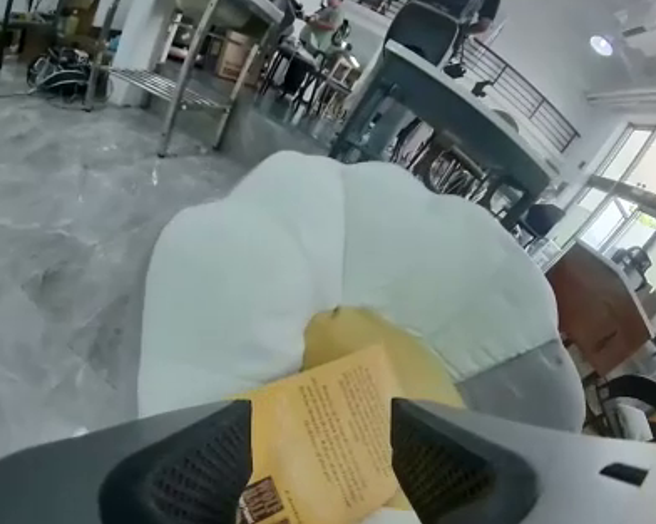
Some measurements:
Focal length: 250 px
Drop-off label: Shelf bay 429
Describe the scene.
A gripper's two dark, ridged fingers are in the foreground, with a yellow printed item between them. Behind it is a large, puffy, petal-shaped cushion in pale and grey fabric. The background is a tilted view of a room with a shiny grey floor, desks, chairs and bright windows.
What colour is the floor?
The floor is grey.
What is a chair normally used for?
A chair is normally used for sitting on.
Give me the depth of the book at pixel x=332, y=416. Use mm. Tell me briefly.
Roughly 232 mm from the viewpoint.
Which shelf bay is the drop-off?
The drop-off is shelf bay 429.
